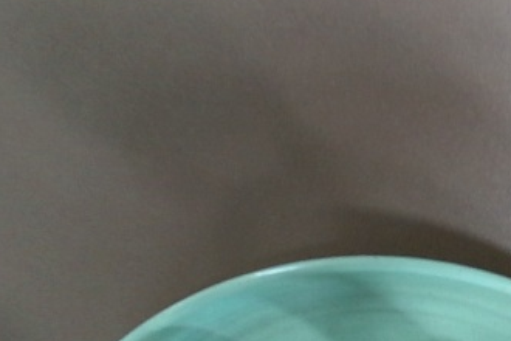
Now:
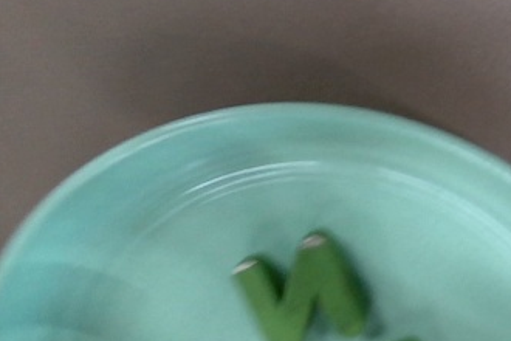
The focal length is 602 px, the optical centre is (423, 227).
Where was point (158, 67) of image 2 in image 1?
[298, 178]
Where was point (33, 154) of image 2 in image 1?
[138, 236]
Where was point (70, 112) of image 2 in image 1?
[191, 203]
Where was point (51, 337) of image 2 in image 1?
out of view
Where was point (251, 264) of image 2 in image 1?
out of view
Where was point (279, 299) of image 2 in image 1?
out of view
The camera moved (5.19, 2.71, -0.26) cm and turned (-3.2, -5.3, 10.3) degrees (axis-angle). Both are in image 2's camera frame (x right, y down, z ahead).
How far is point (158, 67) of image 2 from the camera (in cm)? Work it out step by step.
Match in image 1: (298, 178)
Lens distortion: small
Without the rotation = (298, 178) rotated by (3.2, 5.3, -10.3) degrees = (345, 163)
Parallax in x = 345 − 158 = 187 px
Pixels from centre = 345 − 423 = -78 px
Depth = (focal length × move right − pixels from centre × move ahead) ÷ parallax = (602 × 5.19 − (-78) × (-0.26)) ÷ 187 = (3124.38 − 20.28) ÷ 187 = 3104.1 ÷ 187 = 16.6 cm
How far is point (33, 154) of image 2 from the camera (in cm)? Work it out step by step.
Match in image 1: (138, 236)
Lens distortion: small
Without the rotation = (138, 236) rotated by (3.2, 5.3, -10.3) degrees = (207, 247)
Parallax in x = 207 − 33 = 174 px
Pixels from centre = 207 − 423 = -216 px
Depth = (focal length × move right − pixels from centre × move ahead) ÷ parallax = (602 × 5.19 − (-216) × (-0.26)) ÷ 174 = (3124.38 − 56.16) ÷ 174 = 3068.22 ÷ 174 = 17.6 cm
